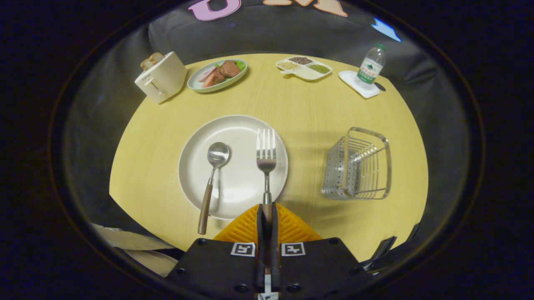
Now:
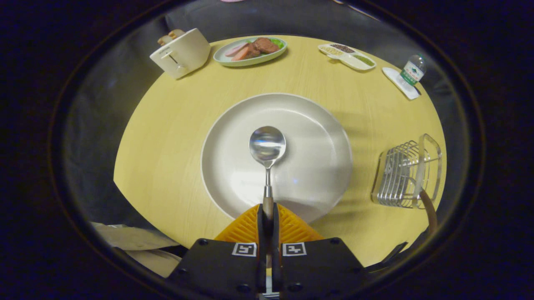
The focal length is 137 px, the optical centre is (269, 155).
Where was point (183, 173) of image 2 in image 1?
[167, 183]
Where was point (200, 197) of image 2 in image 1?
[181, 202]
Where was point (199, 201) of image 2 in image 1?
[180, 205]
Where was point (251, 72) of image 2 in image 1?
[217, 96]
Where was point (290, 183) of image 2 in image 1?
[245, 184]
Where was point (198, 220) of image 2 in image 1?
[181, 221]
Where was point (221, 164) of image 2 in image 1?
[194, 173]
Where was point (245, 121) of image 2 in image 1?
[210, 139]
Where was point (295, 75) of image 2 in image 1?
[252, 96]
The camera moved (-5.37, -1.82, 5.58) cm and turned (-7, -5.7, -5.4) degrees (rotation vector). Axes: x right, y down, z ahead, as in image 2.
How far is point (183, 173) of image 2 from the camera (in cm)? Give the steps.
Match in image 1: (167, 183)
Lens distortion: too large to triangulate
Estimated depth ≈ 23.5 cm
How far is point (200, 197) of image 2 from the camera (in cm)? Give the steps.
Match in image 1: (181, 202)
Lens distortion: too large to triangulate
Estimated depth ≈ 21.9 cm
